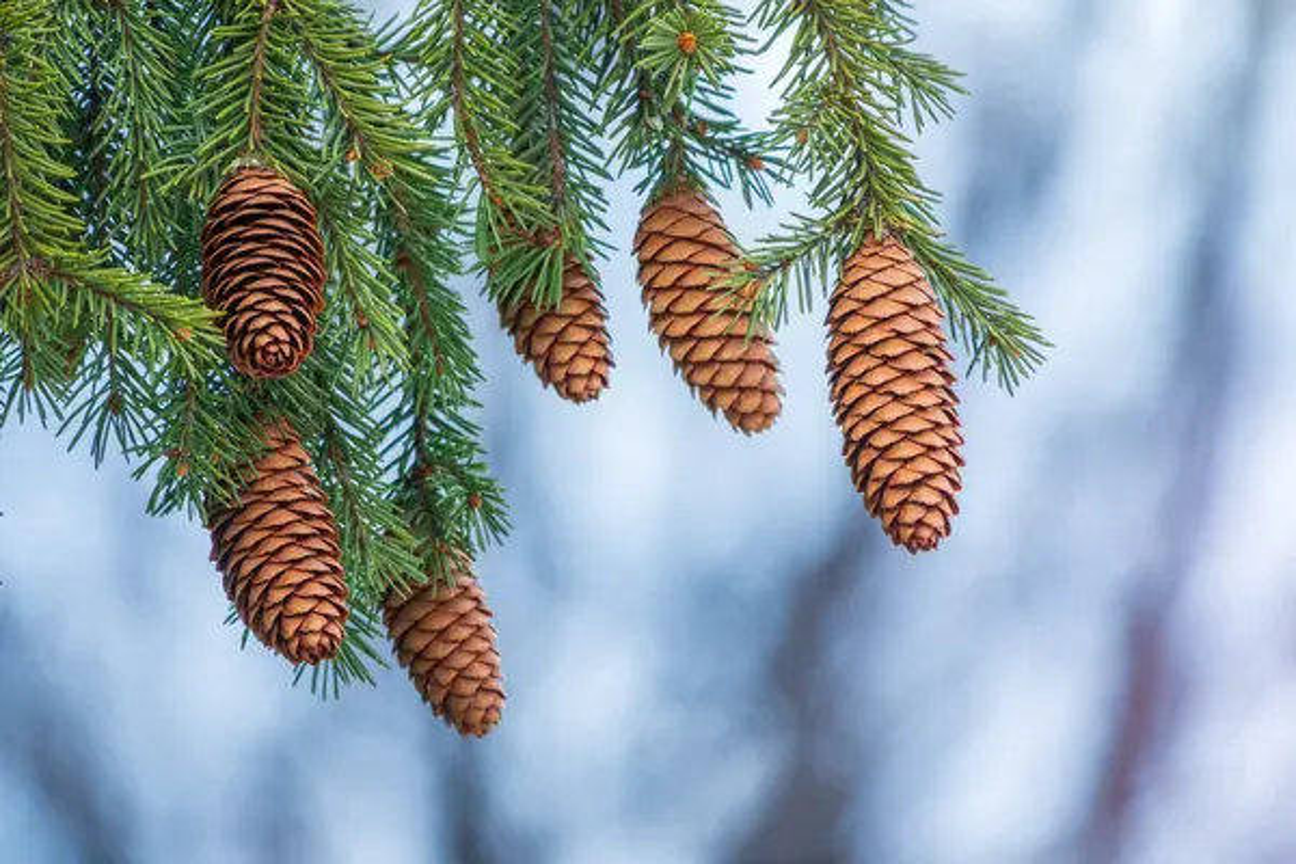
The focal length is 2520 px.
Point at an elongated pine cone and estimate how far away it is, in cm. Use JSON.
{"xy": [895, 394], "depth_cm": 80.5}
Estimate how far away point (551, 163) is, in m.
0.898
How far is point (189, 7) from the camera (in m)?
0.881
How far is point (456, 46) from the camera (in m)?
0.853
